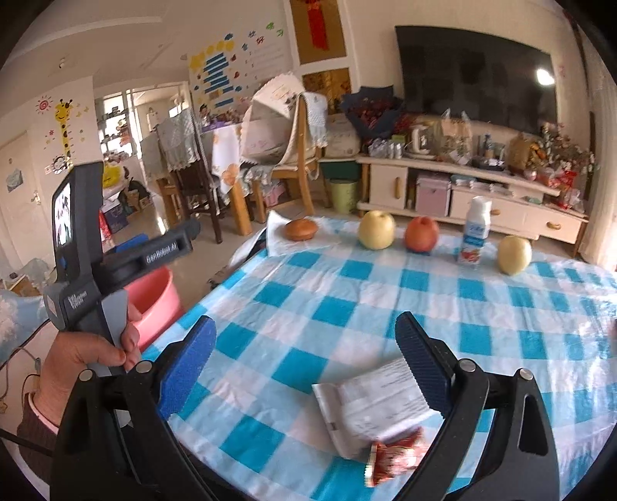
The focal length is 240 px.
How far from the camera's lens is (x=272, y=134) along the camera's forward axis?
1393mm

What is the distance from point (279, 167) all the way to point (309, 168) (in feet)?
0.769

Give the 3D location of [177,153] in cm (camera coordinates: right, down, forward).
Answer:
(-77.6, -59.8, 120.1)

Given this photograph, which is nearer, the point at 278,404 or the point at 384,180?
the point at 278,404

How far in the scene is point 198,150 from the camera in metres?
1.163

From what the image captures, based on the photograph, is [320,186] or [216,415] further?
[320,186]

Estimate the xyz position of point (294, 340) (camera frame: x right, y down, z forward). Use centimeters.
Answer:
(-1.4, 12.0, 30.7)

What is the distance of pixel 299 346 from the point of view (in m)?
0.296

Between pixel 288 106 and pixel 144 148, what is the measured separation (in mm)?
1222

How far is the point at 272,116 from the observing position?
130.6 cm

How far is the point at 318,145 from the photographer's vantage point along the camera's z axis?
1397 mm

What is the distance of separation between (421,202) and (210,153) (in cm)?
131.2

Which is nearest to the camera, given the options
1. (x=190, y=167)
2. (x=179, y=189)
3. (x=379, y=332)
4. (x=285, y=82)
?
(x=379, y=332)

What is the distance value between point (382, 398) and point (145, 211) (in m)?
3.495

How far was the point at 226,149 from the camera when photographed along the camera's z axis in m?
1.298

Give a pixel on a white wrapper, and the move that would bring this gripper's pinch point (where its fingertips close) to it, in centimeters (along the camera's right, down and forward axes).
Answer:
(377, 405), offset (7.1, 11.6, 6.3)

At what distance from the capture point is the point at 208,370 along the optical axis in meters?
0.267

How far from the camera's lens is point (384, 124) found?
128.5 cm
